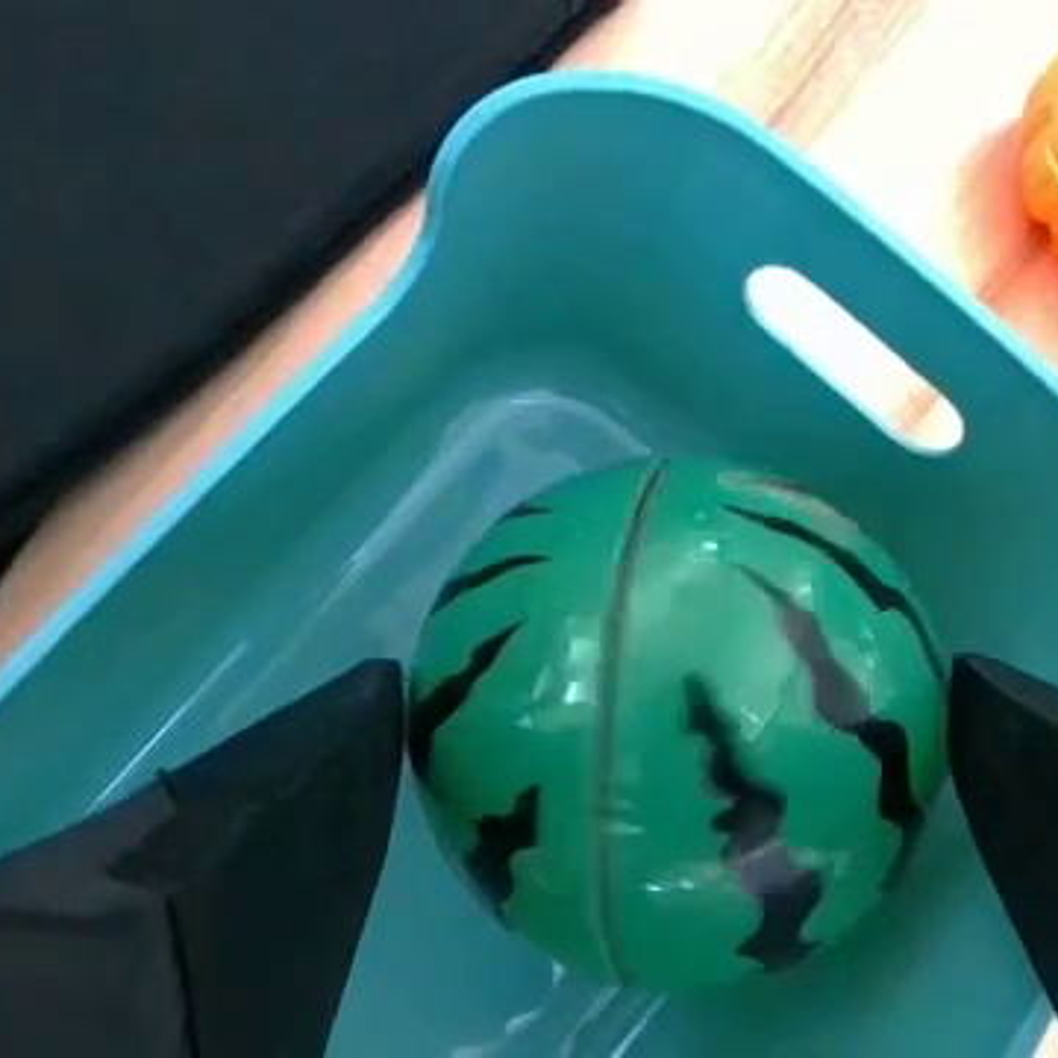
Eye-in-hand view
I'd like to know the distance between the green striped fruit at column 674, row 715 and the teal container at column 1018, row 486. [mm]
About 61 mm, straight-line.
